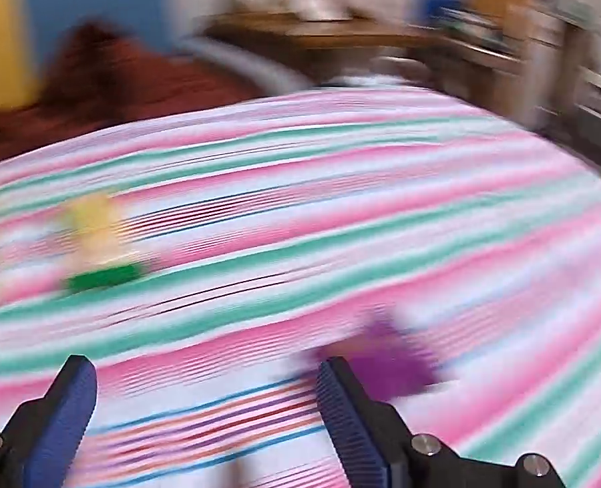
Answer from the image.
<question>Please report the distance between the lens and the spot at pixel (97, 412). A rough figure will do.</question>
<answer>I'd say 0.17 meters.</answer>
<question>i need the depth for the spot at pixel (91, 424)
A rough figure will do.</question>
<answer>The depth is 0.17 meters.</answer>
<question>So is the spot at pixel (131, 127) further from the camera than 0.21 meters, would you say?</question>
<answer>Yes.</answer>
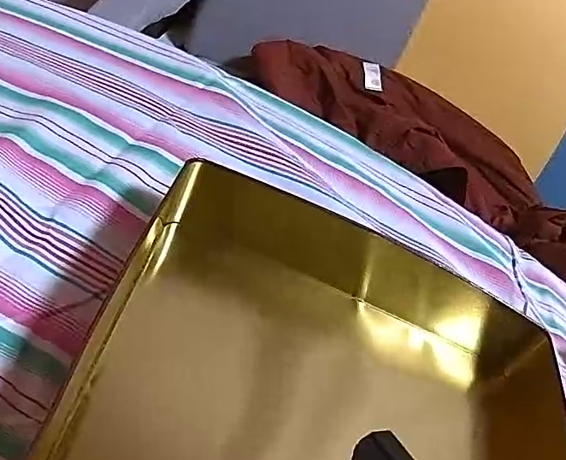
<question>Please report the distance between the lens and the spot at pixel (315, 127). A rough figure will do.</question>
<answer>I'd say 0.49 meters.</answer>
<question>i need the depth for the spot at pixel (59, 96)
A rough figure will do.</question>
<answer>The depth is 0.37 meters.</answer>
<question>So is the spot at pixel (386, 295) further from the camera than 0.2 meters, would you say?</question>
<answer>Yes.</answer>
